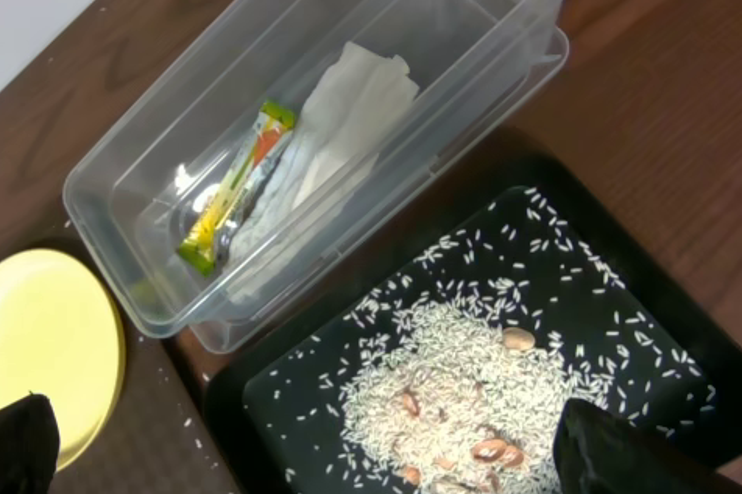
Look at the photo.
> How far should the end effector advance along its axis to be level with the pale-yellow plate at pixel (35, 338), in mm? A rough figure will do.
295
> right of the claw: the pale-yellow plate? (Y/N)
N
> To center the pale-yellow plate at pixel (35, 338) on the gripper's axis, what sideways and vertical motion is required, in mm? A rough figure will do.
left by 232, then down by 175
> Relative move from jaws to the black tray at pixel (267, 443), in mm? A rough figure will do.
left by 24, then down by 196, then forward by 197
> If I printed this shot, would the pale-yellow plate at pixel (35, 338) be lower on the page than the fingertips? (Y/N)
N
